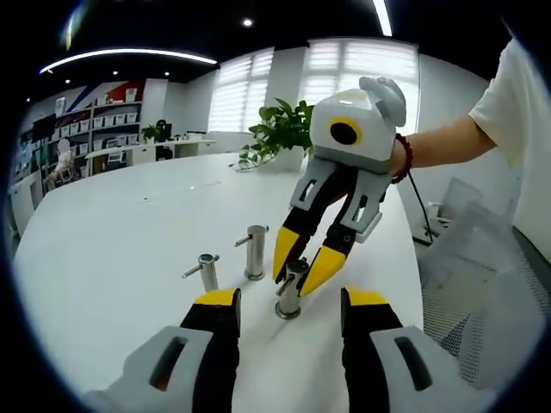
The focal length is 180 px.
the cotter pin at (191, 273) vs the spot at pixel (178, 189) closest: cotter pin at (191, 273)
the spot at pixel (351, 265) z-depth (cm): 25.8
est. distance the spot at pixel (351, 265) to the spot at pixel (387, 283) (cm): 6.4
closer one (the spot at pixel (387, 283), the spot at pixel (253, 115)): spot at pixel (387, 283)
the spot at pixel (333, 104) camera depth (cm): 11.9
lens-to-spot at pixel (196, 314) distance (cm): 7.0
estimated depth of the spot at pixel (188, 89) (cm): 401.7
distance the spot at pixel (253, 115) to the cotter pin at (191, 273) (cm): 349.2
